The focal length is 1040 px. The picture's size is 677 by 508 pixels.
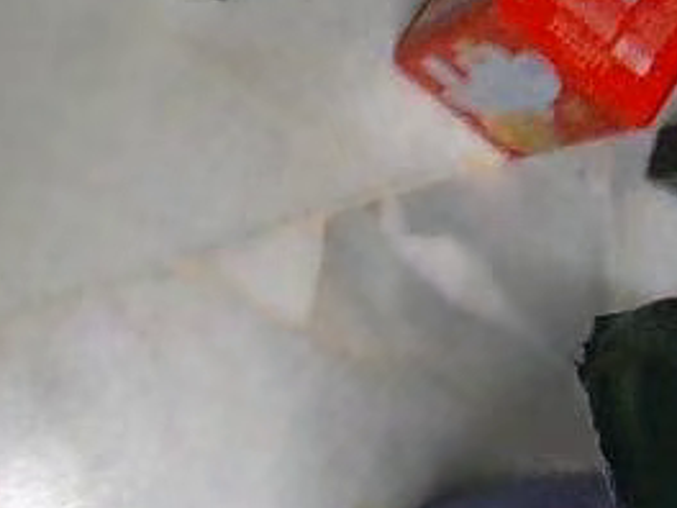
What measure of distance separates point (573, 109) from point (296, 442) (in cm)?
25.5

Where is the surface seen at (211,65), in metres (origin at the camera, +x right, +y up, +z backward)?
(-0.078, 0.114, -0.635)

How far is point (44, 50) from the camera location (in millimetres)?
597

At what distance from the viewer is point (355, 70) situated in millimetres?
670

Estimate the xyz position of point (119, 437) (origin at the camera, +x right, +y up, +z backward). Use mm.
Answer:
(-132, -110, -614)

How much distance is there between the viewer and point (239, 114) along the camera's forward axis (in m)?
0.64

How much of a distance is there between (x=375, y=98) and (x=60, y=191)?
0.21 m

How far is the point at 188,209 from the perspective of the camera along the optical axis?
24.80 inches

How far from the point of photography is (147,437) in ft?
2.04

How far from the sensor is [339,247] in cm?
66.8

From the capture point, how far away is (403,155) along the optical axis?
0.68 meters

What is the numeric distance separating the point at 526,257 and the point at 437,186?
0.08m

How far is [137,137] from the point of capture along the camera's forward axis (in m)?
0.62

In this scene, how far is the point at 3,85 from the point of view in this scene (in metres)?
0.59

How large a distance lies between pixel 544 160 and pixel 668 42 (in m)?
0.14

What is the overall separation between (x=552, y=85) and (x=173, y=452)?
0.30 metres

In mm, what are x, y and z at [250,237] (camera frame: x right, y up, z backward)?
(-56, 10, -645)
